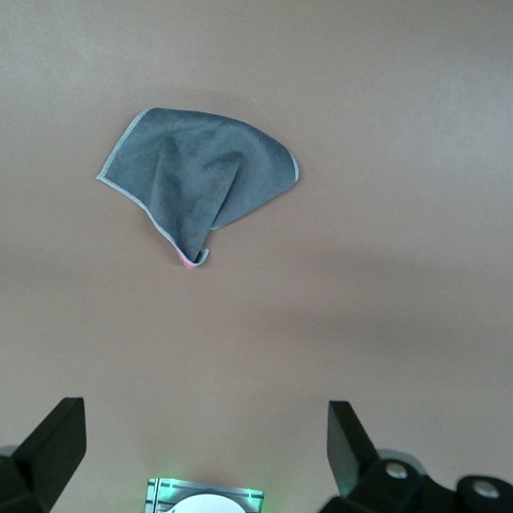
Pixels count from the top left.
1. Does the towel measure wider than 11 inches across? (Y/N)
N
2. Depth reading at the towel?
The camera is separated from the towel by 21.4 inches.
